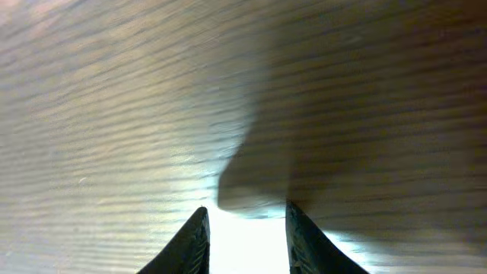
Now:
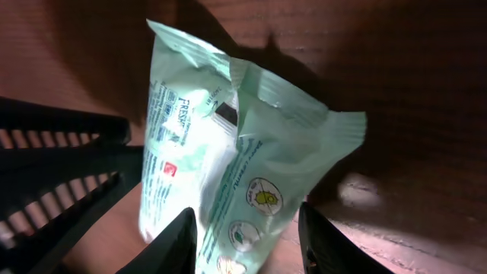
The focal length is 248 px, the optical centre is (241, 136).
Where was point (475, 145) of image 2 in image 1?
[60, 245]
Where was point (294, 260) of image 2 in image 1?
out of view
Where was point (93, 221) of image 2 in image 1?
out of view
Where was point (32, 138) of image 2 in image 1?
out of view
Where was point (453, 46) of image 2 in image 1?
[34, 209]
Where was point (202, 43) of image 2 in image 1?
out of view
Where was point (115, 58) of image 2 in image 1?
out of view
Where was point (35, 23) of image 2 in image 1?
out of view
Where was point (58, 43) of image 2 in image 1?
out of view
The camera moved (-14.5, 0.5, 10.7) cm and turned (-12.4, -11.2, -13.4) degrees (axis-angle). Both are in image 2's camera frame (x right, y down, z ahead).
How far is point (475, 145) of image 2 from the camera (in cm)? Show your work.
Same point in image 1: (60, 245)
Lens distortion: small
With the camera's turn undone = (60, 245) rotated by (12.4, 11.2, 13.4) degrees = (121, 146)
Disparity in x = 121 - 475 = -354 px
Pixels from centre = 121 - 241 = -120 px
Depth = (focal length × move right - pixels from centre × move ahead) / disparity = (248 × (-14.5) - (-120) × 10.7) / (-354) = (-3596 - (-1284)) / (-354) = -2312 / (-354) = 6.5 cm
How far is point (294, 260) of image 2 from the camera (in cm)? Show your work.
Same point in image 1: out of view, so can't triangulate
Estimated depth ≈ 11.1 cm
